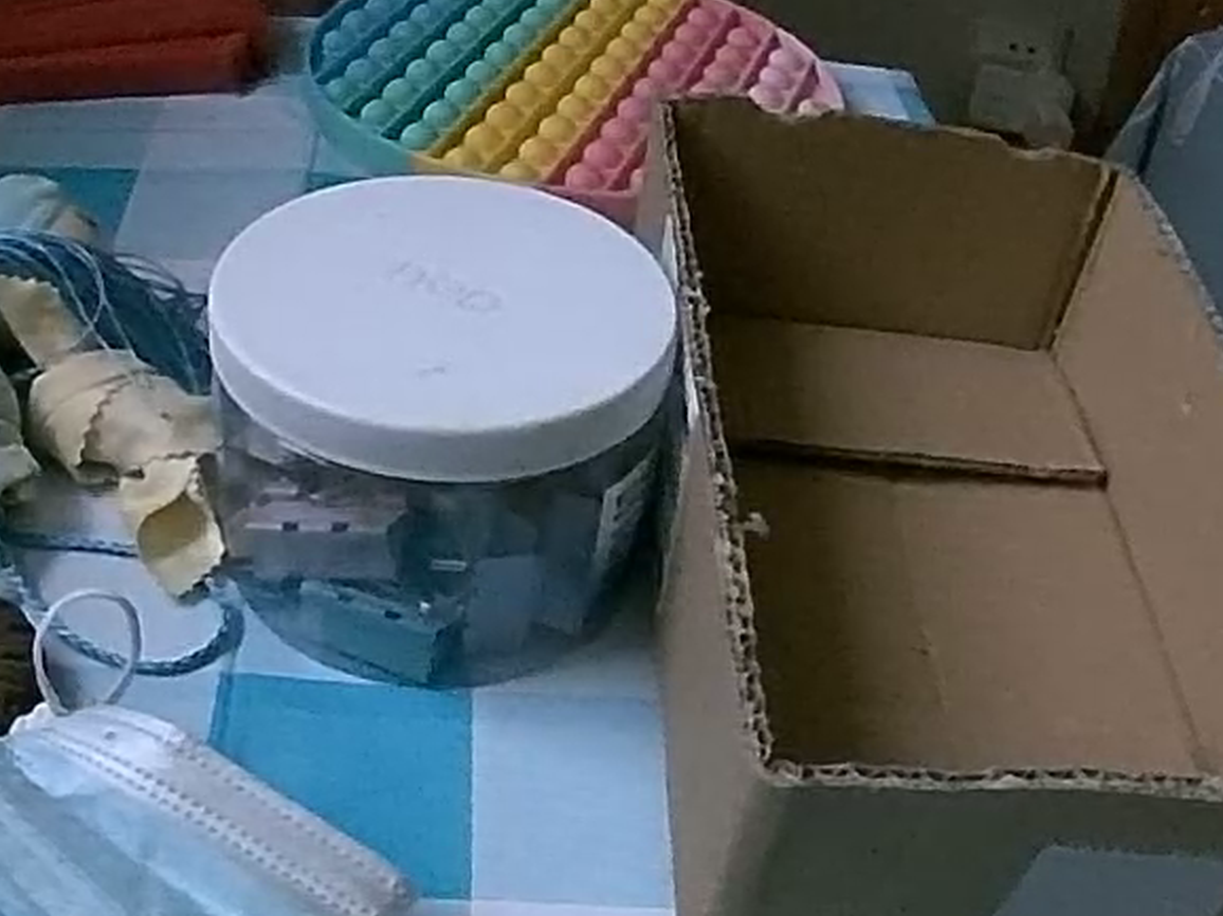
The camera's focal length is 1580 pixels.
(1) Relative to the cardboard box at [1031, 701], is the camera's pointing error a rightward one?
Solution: no
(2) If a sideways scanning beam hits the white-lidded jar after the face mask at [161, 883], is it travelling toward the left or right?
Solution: right
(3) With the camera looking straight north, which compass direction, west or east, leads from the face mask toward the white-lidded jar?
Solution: east
